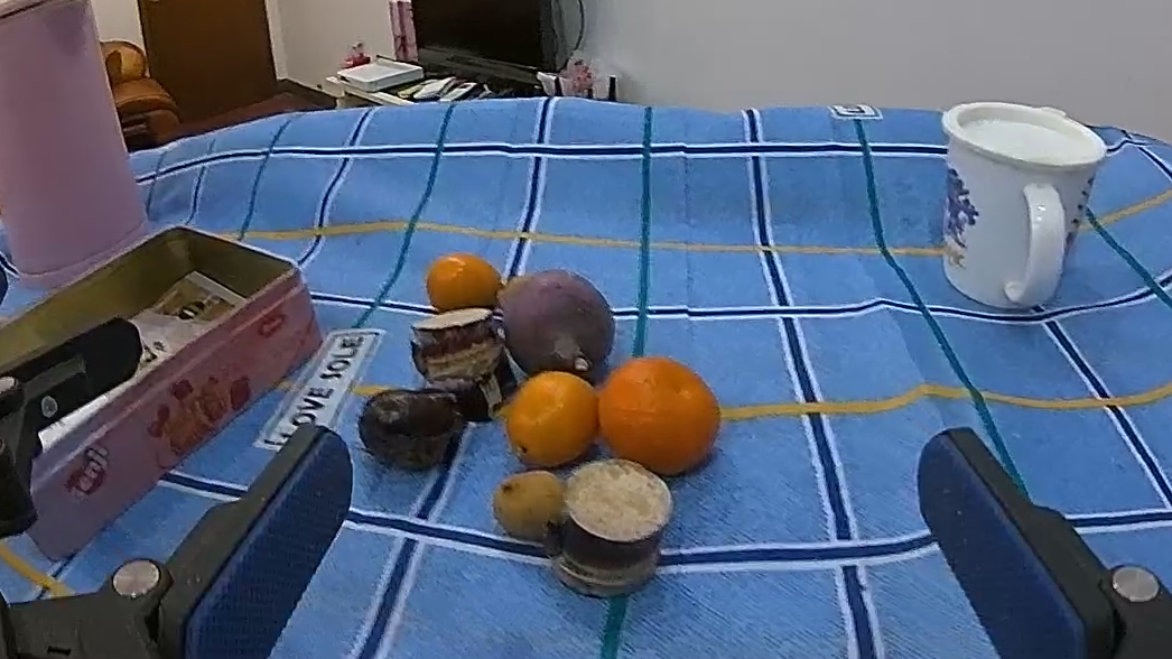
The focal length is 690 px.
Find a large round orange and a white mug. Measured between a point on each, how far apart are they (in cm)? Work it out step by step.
Large round orange: pixel (658, 410), depth ≈ 25.2 cm
White mug: pixel (1019, 163), depth ≈ 31.2 cm
Gap across the image ≈ 21.4 cm
Depth gap = 31.2 − 25.2 = 6.0 cm
Distance = √(gap across the image² + depth gap²) = √(21.4² + 6.0²) = 22.2 cm
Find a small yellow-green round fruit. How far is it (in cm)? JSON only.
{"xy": [527, 501], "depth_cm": 22.6}
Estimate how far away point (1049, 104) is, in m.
1.11
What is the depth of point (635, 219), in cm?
46.0
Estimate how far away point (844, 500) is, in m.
0.24
